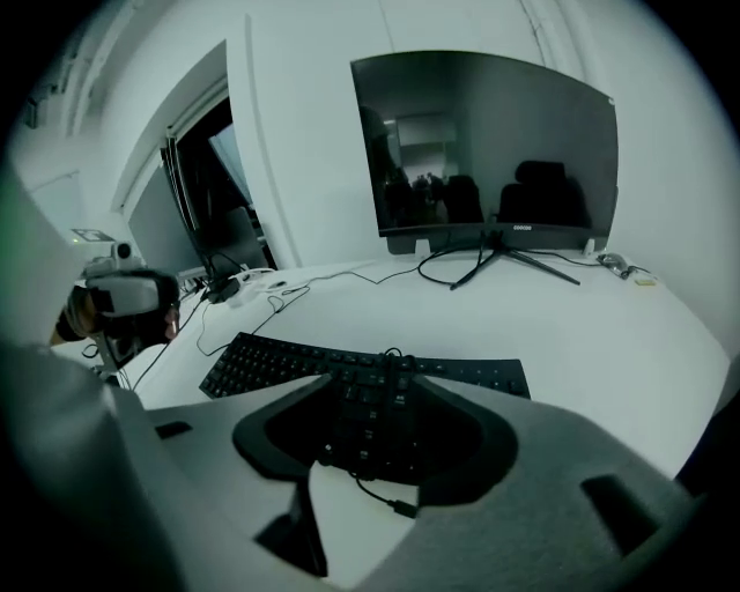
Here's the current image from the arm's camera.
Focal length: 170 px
**Question:** Find any keys. Give the pixel, then the depth in centimeters.
**Answer:** (279, 362), 22.0 cm

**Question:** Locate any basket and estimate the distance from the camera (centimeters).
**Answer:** Not visible.

